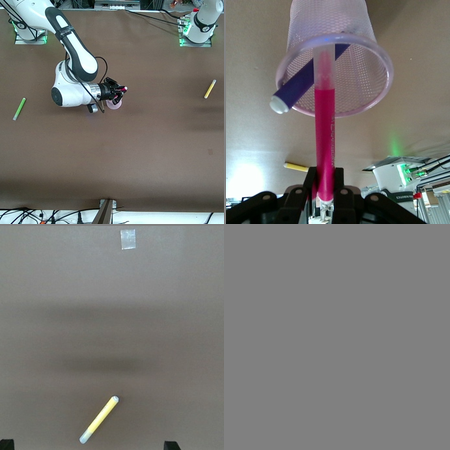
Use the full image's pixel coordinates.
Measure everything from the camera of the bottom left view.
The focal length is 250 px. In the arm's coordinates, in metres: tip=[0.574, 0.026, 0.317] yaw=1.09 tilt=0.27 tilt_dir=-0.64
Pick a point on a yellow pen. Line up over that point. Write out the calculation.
Yellow pen: at (98, 419)
Going straight down, the gripper lands at: (106, 323)
Gap right in the picture ≈ -0.021 m
Gap up in the picture ≈ -0.202 m
Picture right, in the arm's axes = (cos(yaw), sin(yaw)) = (cos(1.09), sin(1.09)) = (0.462, 0.887)
Picture up, in the arm's axes = (-sin(yaw), cos(yaw)) = (-0.887, 0.462)
Move = gap right × picture right + gap up × picture up = -0.021 × (0.462, 0.887) + (-0.202) × (-0.887, 0.462) = (0.169, -0.112) m
New position = tip + move = (0.574, 0.026) + (0.169, -0.112) = (0.743, -0.086) m
Distance to move = √(0.169² + (-0.112)²) = 0.203 m
Lined up before moving (within 0.02 m)? 0.203 ≥ 0.02, so no
